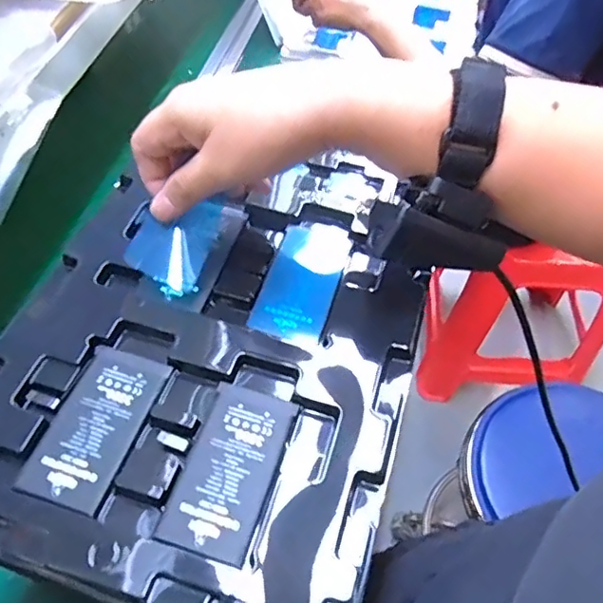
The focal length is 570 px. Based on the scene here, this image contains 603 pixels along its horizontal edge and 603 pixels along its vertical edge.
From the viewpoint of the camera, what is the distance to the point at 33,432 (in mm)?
286

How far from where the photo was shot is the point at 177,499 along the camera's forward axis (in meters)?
0.269

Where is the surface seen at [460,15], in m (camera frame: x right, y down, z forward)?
(0.269, -0.484, 0.974)

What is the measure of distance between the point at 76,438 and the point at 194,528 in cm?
7.8

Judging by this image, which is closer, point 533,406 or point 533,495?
point 533,495

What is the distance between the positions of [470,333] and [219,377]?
42.63 inches

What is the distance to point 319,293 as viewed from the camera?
0.348 meters

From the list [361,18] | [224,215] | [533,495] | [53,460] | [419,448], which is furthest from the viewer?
[419,448]

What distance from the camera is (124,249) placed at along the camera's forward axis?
0.359 m

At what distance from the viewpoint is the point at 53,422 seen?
29.3cm

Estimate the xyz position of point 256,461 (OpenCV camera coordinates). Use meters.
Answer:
(-0.022, 0.081, 0.283)

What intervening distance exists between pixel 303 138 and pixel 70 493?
20.6 cm

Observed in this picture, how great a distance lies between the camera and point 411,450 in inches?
55.29

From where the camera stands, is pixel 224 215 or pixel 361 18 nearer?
pixel 224 215

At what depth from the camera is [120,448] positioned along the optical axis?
0.931ft

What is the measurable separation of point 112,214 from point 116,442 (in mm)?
168

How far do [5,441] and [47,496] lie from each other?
3.8 cm

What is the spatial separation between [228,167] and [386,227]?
0.087 metres

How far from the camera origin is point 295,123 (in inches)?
11.01

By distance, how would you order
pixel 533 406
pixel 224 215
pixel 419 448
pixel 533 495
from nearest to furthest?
pixel 224 215, pixel 533 495, pixel 533 406, pixel 419 448

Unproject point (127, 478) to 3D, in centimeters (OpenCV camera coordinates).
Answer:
(-8.4, 8.6, 27.2)

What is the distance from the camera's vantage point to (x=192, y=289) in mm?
345
